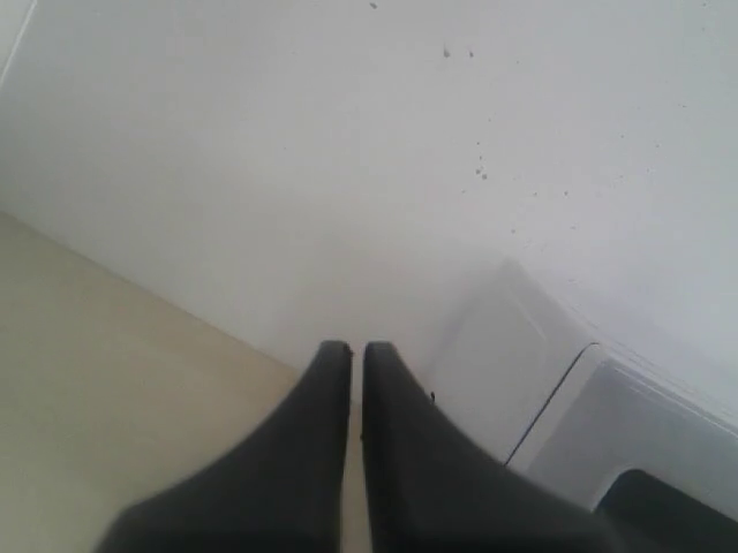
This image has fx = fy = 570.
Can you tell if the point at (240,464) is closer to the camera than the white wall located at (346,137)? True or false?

True.

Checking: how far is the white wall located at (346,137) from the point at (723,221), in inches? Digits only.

16.6

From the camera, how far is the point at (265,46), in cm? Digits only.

62.3

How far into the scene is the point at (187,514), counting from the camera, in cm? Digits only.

5.5

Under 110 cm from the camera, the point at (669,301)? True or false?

True.

